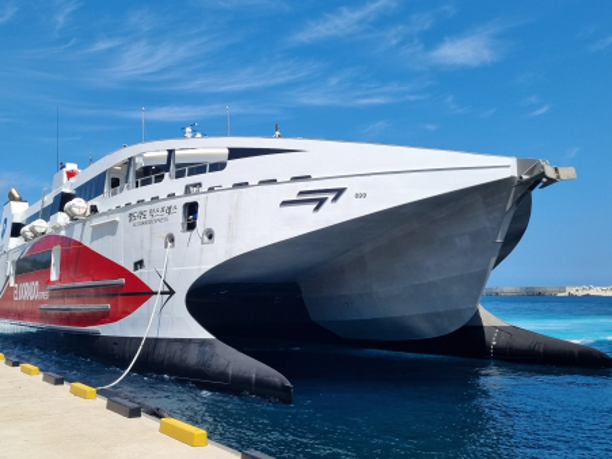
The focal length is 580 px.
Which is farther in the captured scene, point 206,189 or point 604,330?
point 604,330

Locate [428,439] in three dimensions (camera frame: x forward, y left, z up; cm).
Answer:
(1017, -212, -367)

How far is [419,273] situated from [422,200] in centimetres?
436

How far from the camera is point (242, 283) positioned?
53.9ft

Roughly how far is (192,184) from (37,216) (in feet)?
48.8

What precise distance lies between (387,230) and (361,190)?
2.36 meters

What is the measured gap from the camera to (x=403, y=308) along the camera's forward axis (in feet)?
59.1

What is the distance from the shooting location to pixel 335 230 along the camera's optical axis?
13.7 meters

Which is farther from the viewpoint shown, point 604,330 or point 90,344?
point 604,330

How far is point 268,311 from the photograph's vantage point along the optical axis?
2134 cm

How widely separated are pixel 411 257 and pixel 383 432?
709 centimetres

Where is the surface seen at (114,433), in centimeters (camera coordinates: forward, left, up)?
(721, 246, -263)

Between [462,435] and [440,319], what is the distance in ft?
24.4

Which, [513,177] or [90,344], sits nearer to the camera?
[513,177]

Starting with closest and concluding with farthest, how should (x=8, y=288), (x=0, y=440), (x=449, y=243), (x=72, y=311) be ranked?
(x=0, y=440), (x=449, y=243), (x=72, y=311), (x=8, y=288)

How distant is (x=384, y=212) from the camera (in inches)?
526

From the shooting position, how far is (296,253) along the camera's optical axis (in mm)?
14683

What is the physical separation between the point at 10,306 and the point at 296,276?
16829mm

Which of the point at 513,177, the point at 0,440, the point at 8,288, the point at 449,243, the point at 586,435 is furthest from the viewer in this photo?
the point at 8,288

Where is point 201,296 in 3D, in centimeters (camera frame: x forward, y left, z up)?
(1766, 325, -209)

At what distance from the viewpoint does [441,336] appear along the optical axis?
19501 mm

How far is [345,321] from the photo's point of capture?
1947cm

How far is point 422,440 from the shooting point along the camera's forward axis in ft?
33.0
